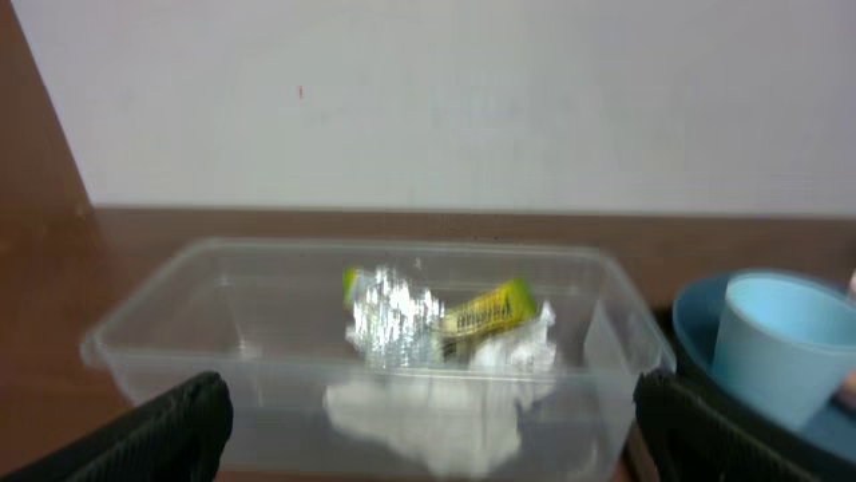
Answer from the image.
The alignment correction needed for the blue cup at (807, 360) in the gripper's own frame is 22 cm to the right and 10 cm down.
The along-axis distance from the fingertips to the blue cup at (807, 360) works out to 12 cm.
